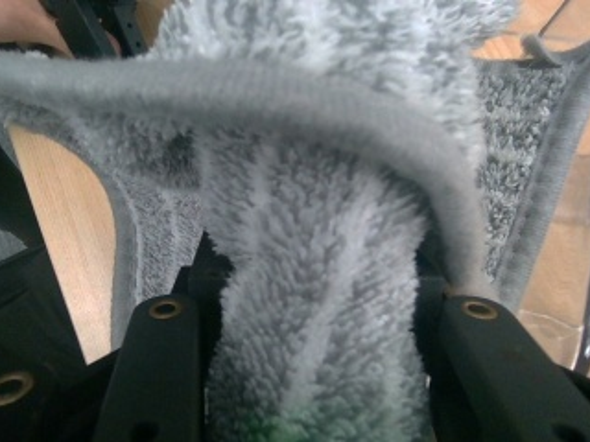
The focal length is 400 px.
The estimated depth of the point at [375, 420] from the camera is 68 mm.
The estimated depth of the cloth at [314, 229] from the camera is 68 mm.
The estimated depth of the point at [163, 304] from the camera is 73 mm.
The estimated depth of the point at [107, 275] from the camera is 231 mm.
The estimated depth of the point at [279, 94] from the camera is 64 mm.
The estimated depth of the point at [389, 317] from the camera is 71 mm.
